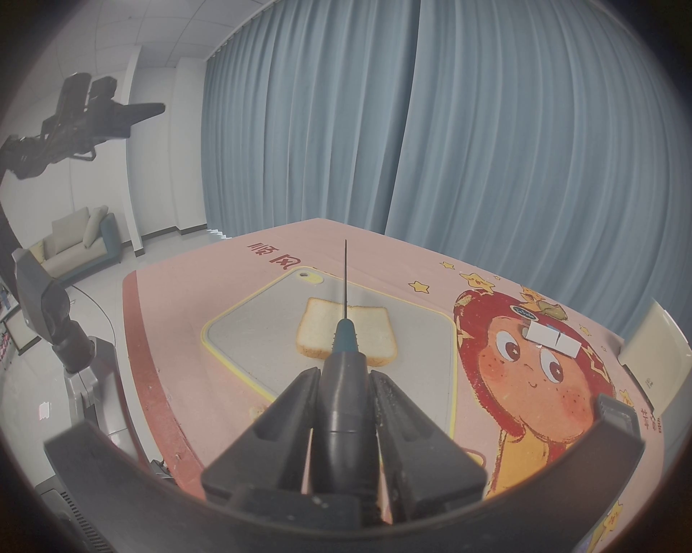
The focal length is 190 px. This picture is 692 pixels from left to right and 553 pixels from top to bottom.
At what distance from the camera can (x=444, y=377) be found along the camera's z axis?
15.5cm

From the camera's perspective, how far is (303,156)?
118.4cm

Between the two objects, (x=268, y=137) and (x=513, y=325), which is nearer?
(x=513, y=325)

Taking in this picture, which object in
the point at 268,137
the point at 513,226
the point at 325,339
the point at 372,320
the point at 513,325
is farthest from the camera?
the point at 268,137

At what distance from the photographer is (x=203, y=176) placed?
7.300 feet

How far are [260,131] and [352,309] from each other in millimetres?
1850

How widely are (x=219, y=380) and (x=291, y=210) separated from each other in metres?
1.48

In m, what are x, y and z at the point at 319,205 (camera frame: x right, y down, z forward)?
(-0.192, -0.511, 1.287)

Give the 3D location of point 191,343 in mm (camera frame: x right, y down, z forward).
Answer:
(-159, 69, 153)

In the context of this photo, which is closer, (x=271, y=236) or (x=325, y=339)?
(x=325, y=339)

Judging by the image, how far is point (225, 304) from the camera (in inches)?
8.32

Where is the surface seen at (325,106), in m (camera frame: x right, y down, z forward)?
(-0.132, -1.107, 0.948)

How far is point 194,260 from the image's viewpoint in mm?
298

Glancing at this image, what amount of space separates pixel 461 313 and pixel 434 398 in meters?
0.16

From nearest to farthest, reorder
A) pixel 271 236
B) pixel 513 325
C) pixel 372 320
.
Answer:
pixel 372 320, pixel 513 325, pixel 271 236

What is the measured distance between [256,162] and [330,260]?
1684mm

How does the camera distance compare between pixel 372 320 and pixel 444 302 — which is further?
pixel 444 302

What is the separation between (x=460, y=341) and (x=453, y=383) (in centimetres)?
7.0

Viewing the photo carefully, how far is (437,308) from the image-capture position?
10.07 inches

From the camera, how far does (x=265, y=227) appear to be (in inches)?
66.39

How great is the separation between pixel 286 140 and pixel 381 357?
1.58 meters

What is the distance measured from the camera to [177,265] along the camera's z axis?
274mm

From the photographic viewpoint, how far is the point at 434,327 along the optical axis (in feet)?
0.71
